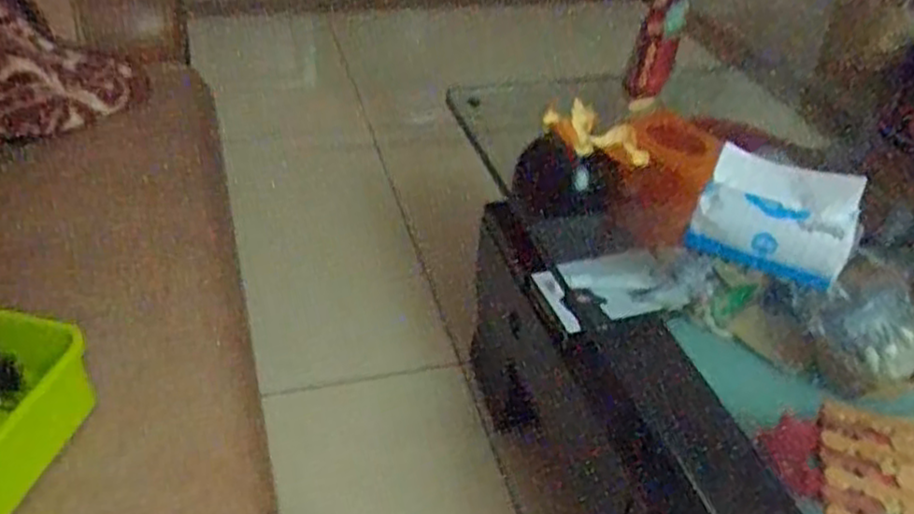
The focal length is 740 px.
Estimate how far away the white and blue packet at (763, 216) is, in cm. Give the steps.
Edges: (701, 192), (856, 237)
Actual size ≈ 15.9 cm
Apparent size = √((856 - 701)² + (237 - 192)²) = 161 px
Distance = focal length × actual size / apparent size = 740 × 15.9 / 161 = 73.1 cm
